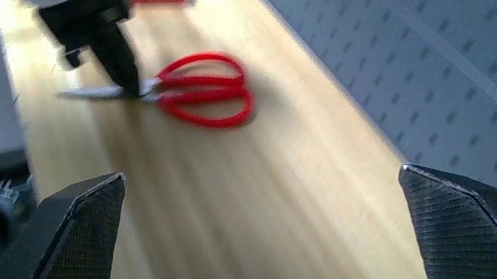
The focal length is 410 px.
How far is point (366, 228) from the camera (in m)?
0.30
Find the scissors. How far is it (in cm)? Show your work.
Position in the image: (174, 89)
Opposite edges: (141, 90), (249, 90)
Size in pixels = 249 - 141 = 108 px
Actual size ≈ 9.7 cm
Distance from the camera = focal length × actual size / size in pixels = 410 × 9.7 / 108 = 36.8 cm
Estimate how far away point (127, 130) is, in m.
0.33
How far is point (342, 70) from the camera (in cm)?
41.0
